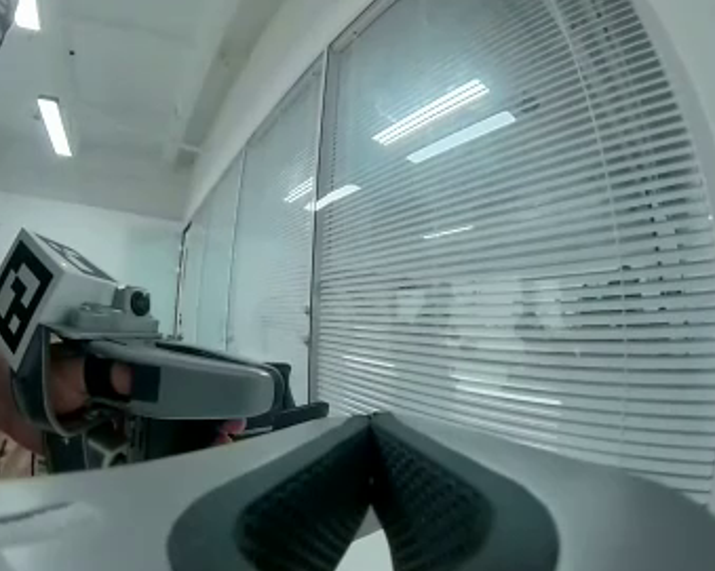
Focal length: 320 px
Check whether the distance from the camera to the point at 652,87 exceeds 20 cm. yep
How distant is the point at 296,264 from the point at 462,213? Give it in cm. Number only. 80.5
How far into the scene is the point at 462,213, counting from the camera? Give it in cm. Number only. 70.5
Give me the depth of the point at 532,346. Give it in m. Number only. 0.560
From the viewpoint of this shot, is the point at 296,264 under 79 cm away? nope
